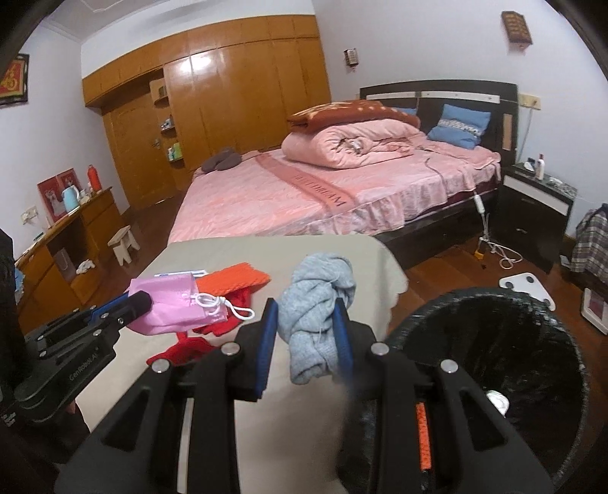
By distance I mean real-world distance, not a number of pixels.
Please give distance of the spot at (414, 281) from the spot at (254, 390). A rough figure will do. 111 cm
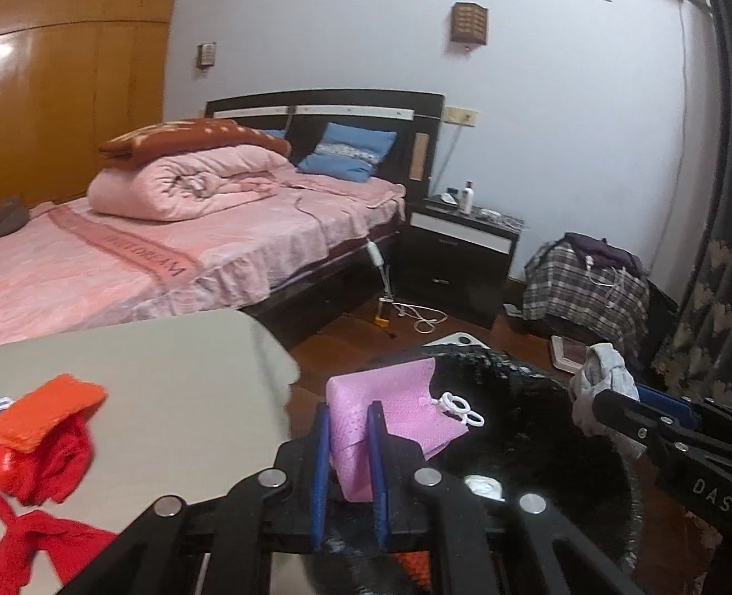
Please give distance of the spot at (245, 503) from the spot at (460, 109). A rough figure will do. 189 cm
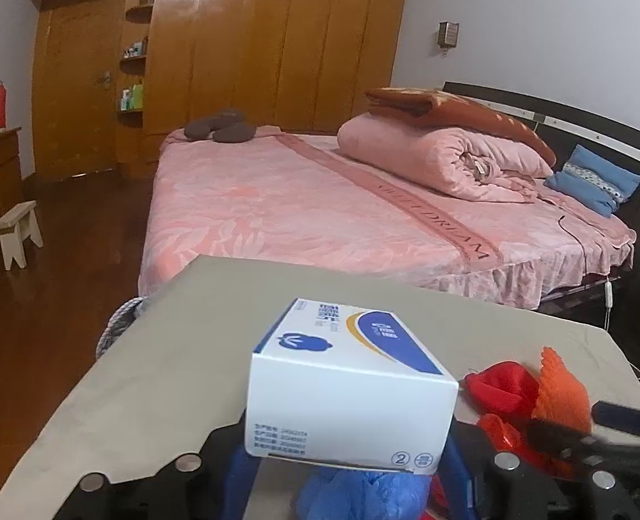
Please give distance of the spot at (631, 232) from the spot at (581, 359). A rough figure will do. 155 cm
